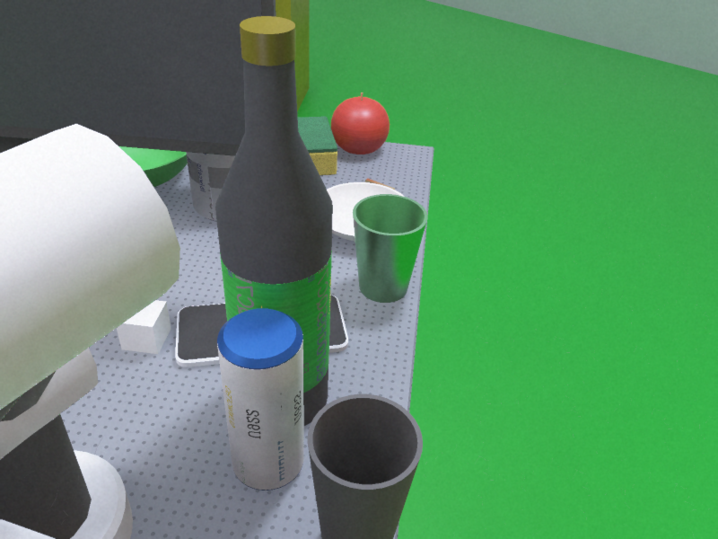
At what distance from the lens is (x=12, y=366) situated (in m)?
0.197

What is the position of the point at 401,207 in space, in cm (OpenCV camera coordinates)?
(4.1, -6.0, 62.6)

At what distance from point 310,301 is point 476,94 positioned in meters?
2.557

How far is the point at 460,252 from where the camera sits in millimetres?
1884

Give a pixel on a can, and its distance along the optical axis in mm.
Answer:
(263,396), 398 mm

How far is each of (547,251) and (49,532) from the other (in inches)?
67.60

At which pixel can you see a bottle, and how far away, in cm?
(277,207), 38.7 cm

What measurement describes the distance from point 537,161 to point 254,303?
2.099 meters

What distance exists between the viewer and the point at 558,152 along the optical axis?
2.417m

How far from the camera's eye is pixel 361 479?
434 mm

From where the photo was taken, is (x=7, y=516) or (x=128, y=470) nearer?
(x=7, y=516)

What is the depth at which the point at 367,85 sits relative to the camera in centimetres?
282.8

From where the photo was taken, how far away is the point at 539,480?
1.291m

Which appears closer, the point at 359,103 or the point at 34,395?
the point at 34,395

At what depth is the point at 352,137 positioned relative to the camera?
0.827 m

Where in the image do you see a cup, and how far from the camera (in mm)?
[387, 251], 584 mm

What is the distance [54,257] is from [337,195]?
0.562 meters

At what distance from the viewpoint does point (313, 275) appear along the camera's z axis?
16.66 inches

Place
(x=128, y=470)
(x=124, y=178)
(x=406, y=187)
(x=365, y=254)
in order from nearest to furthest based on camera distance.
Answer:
(x=124, y=178) → (x=128, y=470) → (x=365, y=254) → (x=406, y=187)

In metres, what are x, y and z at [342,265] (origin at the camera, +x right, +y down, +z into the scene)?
(-0.017, -0.004, 0.677)
